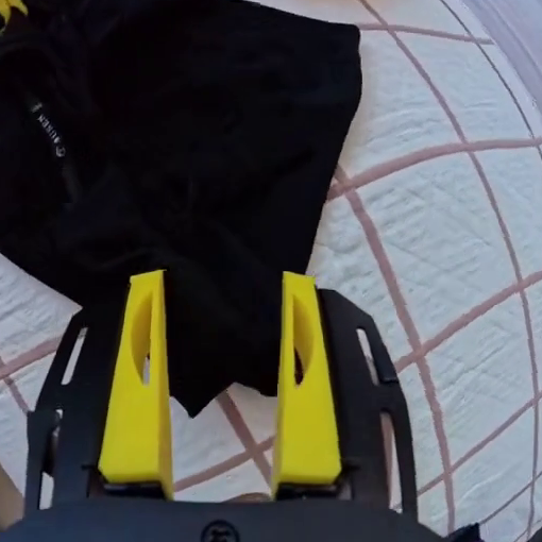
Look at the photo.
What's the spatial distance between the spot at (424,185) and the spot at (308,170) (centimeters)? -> 13 centimeters.
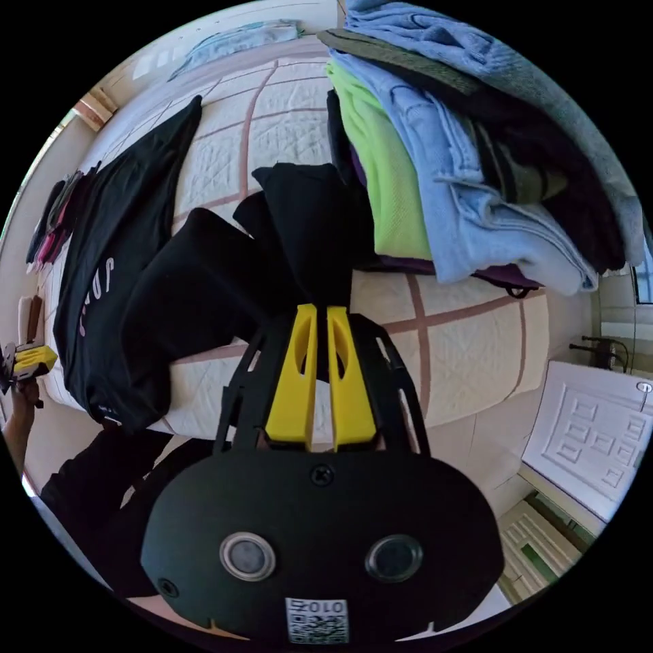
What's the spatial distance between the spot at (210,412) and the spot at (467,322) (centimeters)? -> 30 centimeters.
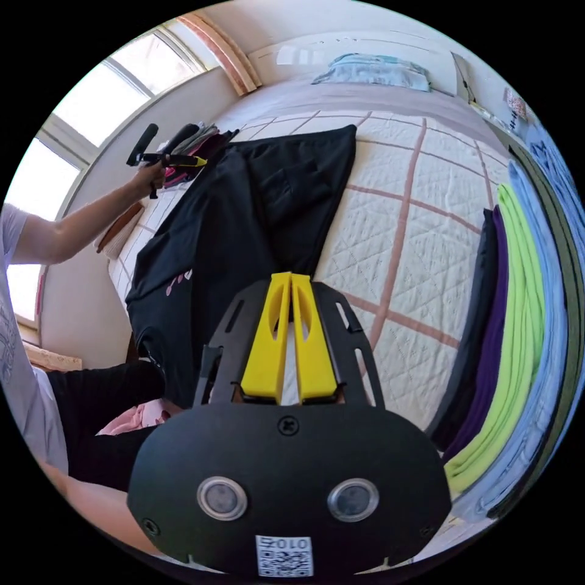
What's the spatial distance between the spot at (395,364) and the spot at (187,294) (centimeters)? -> 34 centimeters.
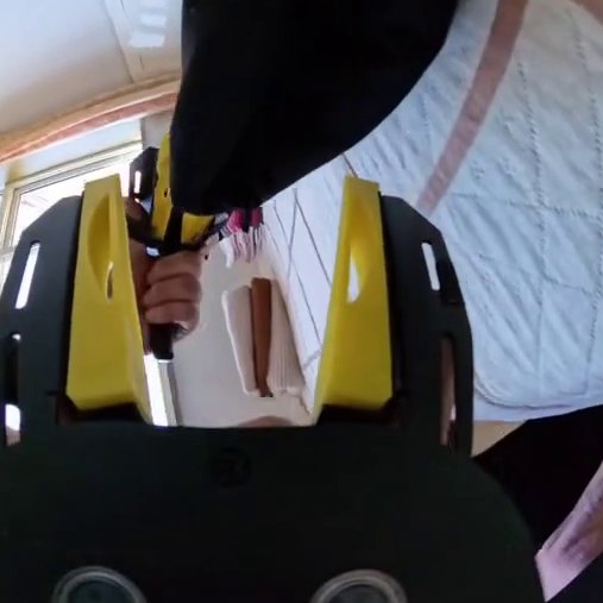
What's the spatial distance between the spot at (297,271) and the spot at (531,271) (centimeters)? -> 56 centimeters.
